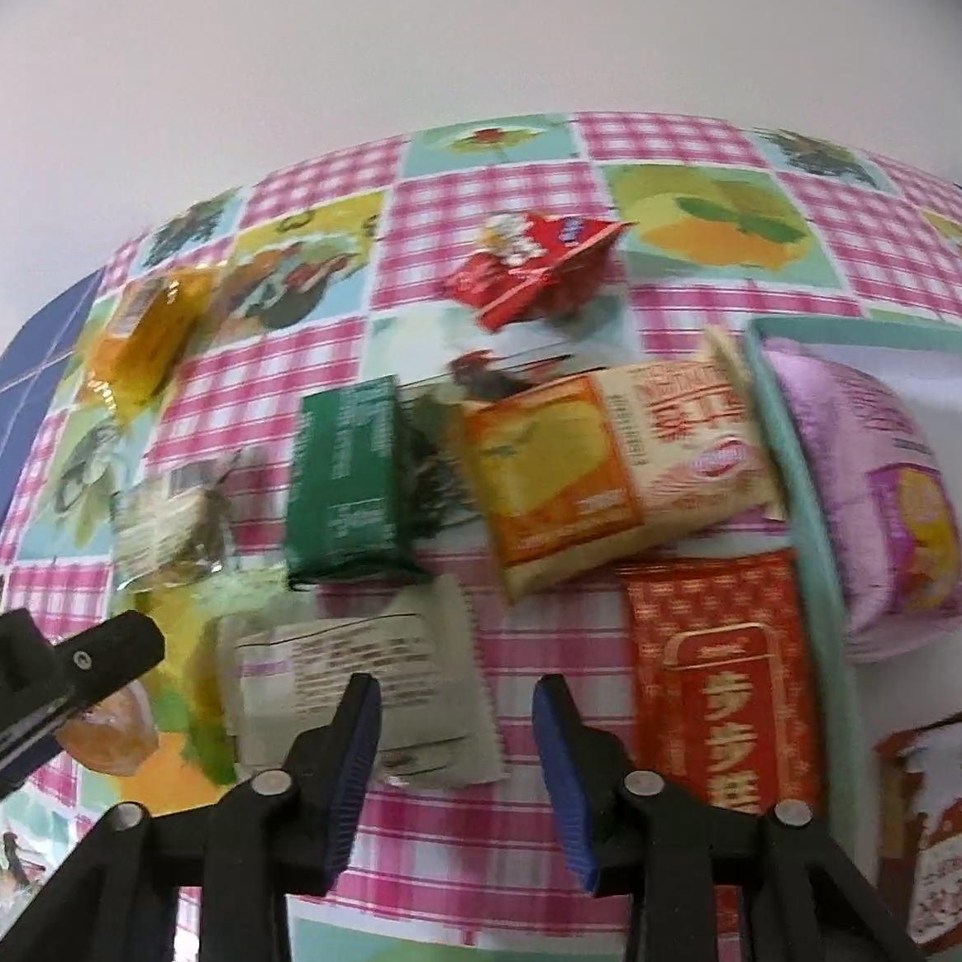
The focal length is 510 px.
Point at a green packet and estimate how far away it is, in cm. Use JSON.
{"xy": [348, 506], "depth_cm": 15.5}
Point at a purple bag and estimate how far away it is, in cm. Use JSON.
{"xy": [885, 502], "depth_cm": 9.6}
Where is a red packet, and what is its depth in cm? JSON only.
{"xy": [535, 264], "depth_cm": 16.0}
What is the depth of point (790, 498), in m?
0.128
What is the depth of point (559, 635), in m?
0.149
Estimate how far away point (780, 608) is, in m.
0.122
